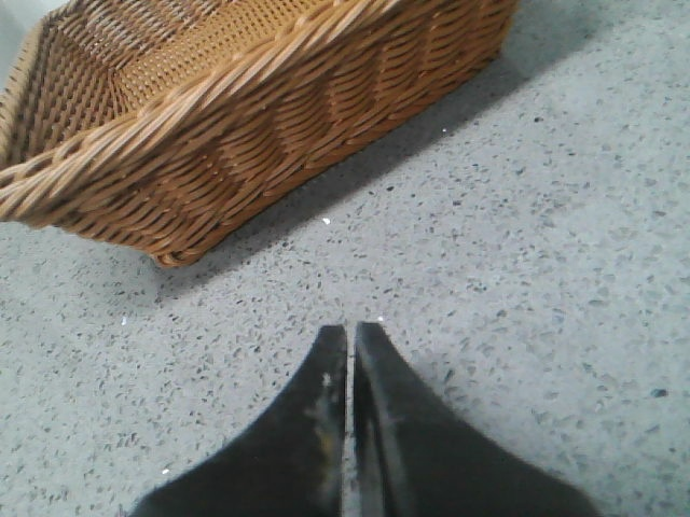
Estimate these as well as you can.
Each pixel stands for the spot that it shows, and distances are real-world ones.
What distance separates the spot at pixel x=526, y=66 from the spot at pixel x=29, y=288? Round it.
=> 10 inches.
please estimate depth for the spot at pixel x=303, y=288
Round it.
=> 8 inches.
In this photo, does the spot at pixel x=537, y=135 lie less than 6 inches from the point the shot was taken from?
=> No.
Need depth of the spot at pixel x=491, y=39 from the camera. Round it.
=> 9 inches.
